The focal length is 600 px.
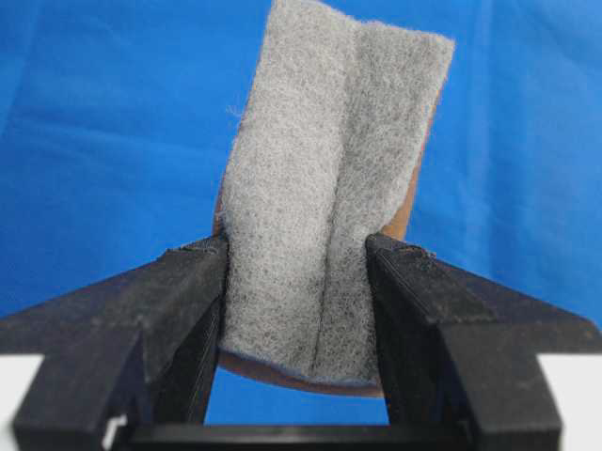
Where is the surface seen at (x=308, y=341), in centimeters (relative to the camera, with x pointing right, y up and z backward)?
(0.4, -3.1, -15.2)

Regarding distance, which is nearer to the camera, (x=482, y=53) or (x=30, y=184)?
(x=30, y=184)

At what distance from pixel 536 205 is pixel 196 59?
207mm

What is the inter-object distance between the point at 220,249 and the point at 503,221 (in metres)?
0.22

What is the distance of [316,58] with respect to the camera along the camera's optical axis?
0.505ft

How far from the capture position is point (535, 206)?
32.7 centimetres

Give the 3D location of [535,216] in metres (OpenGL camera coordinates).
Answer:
(0.133, 0.003, -0.325)

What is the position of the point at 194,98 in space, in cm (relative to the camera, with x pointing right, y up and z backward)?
(-5.4, 6.9, -33.3)

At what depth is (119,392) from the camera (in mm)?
82

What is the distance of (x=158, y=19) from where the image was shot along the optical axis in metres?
0.35

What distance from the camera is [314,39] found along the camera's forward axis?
154 millimetres

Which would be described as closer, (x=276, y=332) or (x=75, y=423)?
(x=75, y=423)

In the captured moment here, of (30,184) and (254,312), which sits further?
(30,184)

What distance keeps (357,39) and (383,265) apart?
0.200 feet

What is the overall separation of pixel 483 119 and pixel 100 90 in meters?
0.22

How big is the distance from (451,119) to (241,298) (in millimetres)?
233

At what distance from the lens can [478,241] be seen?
318 millimetres

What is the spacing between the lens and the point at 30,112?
32.1 centimetres

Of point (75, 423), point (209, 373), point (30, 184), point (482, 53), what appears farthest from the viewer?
point (482, 53)

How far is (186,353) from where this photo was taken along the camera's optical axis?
5.28 inches

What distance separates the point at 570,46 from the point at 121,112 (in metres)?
0.27

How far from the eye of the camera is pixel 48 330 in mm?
93

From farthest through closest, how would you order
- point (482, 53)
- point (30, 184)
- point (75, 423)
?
point (482, 53) > point (30, 184) > point (75, 423)
